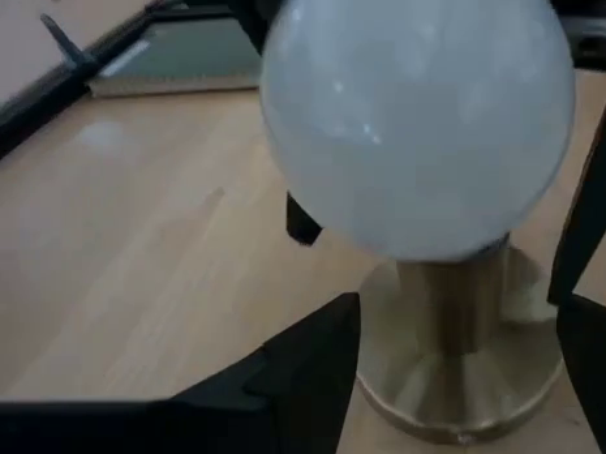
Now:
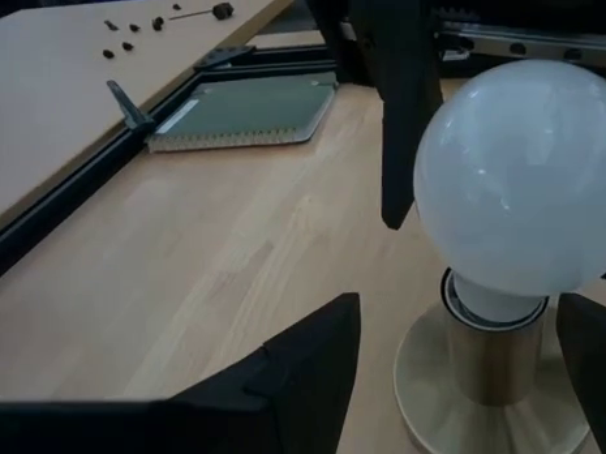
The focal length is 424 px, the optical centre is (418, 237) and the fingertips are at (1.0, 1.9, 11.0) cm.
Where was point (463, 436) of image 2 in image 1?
[424, 390]
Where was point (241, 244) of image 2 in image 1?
[188, 193]
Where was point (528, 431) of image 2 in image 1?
[490, 381]
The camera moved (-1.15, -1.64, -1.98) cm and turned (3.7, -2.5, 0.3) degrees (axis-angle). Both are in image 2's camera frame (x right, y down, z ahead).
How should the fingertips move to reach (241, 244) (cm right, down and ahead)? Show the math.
In image 1: (188, 193)
Lens distortion: small
With the camera's turn undone = (188, 193) rotated by (-3.7, 2.5, -0.3) degrees = (212, 222)
Shift in x = 212 - 241 = -29 px
Pixels from centre = 212 - 418 = -206 px
Depth = (focal length * move right - pixels from centre * move ahead) / shift = (424 * (-1.15) - (-206) * (-1.98)) / (-29) = (-487.6 - 407.88) / (-29) = -895.48 / (-29) = 30.9 cm
Right of the camera = (x - centre x) * depth / focal length = (241 - 418) * 30.9 / 424 = -12.9 cm
Down from the camera = (y - centre y) * depth / focal length = (244 - 237) * 30.9 / 424 = 0.5 cm
From the fingertips = (right, down, depth) - fingertips = (-12.9, 0.5, 30.9) - (1.0, 1.9, 11.0) = (-13.9, -1.4, 19.9) cm
If I closed now, would that point be between the fingertips? no
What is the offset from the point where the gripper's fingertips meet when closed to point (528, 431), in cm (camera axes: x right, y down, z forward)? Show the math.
In image 1: (490, 381)
Lens distortion: small
With the camera's turn undone = (490, 381) rotated by (-3.7, 2.5, -0.3) degrees = (512, 413)
Shift in y = 413 - 431 = -18 px
Pixels from centre = 413 - 237 = 176 px
Depth = (focal length * move down - pixels from centre * move ahead) / shift = (424 * (-1.64) - 176 * (-1.98)) / (-18) = (-695.36 - (-348.48)) / (-18) = -346.88 / (-18) = 19.3 cm
Right of the camera = (x - centre x) * depth / focal length = (528 - 418) * 19.3 / 424 = 5.0 cm
Down from the camera = (y - centre y) * depth / focal length = (431 - 237) * 19.3 / 424 = 8.8 cm
From the fingertips = (right, down, depth) - fingertips = (5.0, 8.8, 19.3) - (1.0, 1.9, 11.0) = (4.0, 6.9, 8.3) cm
If I closed now, would that point be between the fingertips? no
